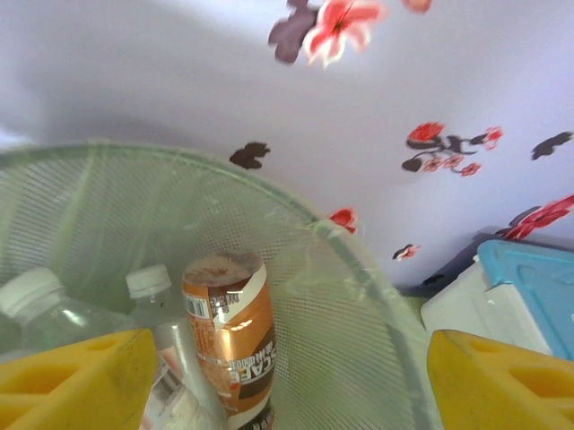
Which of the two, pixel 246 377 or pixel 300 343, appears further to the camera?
pixel 300 343

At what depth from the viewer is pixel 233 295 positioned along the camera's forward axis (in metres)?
0.217

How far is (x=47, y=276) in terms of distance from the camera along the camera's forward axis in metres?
0.226

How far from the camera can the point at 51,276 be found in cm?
22.9

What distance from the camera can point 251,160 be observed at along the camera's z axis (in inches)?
13.10

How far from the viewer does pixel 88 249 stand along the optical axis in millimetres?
243

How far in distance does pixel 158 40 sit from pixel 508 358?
253mm

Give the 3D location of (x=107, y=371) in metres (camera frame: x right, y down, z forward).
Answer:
(-0.038, 0.033, 0.074)

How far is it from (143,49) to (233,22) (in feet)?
0.207

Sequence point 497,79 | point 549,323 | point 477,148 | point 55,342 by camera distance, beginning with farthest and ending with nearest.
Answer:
point 549,323 > point 477,148 > point 497,79 > point 55,342

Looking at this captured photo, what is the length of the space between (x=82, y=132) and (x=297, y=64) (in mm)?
178

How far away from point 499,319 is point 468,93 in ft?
0.991

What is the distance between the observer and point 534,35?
275 mm

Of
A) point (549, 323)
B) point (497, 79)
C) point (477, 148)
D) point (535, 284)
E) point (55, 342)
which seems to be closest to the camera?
point (55, 342)

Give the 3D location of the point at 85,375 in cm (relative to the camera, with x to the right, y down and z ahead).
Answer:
(-4.0, 3.2, 6.9)

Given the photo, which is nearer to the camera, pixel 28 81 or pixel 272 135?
pixel 28 81

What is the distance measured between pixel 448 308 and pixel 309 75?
0.439 meters

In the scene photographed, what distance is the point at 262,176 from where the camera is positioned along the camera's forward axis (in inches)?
13.83

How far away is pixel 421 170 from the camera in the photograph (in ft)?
1.268

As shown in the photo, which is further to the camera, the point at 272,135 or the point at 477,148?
the point at 477,148

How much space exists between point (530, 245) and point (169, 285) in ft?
1.737

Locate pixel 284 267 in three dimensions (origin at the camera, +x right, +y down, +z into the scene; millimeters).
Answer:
(-2, 39, 263)

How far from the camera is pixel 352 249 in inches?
8.92
